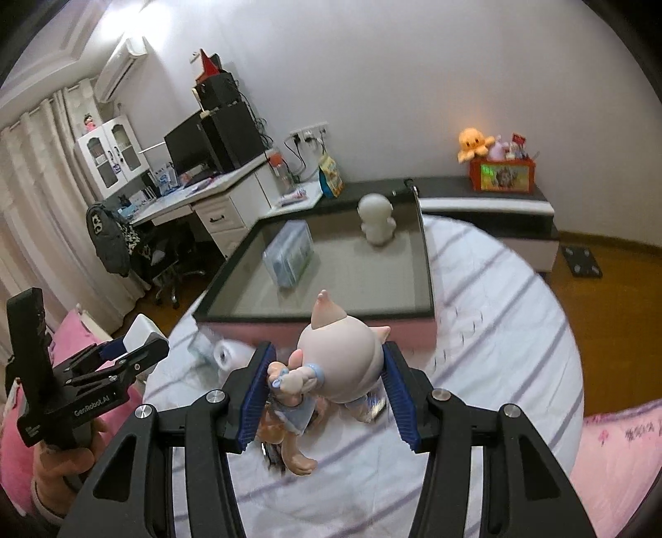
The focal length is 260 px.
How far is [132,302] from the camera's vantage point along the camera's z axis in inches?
79.35

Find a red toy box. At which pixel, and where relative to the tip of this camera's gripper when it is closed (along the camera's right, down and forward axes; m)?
(503, 173), offset (0.780, -0.521, 0.715)

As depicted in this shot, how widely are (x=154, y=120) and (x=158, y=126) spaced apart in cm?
8.9

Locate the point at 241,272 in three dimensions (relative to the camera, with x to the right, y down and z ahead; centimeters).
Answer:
(-13.0, -1.8, 37.7)

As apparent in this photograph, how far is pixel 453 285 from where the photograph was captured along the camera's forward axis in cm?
26.6

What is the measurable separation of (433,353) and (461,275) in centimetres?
11.1

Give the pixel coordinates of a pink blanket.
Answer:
[620, 447]

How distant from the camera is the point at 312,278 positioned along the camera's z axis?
350mm

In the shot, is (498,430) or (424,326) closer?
(498,430)

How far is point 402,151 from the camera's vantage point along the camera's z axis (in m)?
1.158

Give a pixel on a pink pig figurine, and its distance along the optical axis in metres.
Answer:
(339, 364), 0.092 metres

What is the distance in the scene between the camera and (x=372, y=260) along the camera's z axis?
33.9cm

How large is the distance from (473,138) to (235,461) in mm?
1260

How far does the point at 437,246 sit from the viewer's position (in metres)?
0.321

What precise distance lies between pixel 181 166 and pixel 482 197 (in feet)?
6.167

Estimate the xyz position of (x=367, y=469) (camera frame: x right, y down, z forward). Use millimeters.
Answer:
(32, 145, 159)

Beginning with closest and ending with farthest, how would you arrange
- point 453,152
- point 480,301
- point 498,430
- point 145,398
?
point 498,430 → point 480,301 → point 145,398 → point 453,152

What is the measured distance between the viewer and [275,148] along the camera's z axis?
1.370m

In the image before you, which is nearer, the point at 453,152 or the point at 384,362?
the point at 384,362

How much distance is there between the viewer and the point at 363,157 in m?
1.260
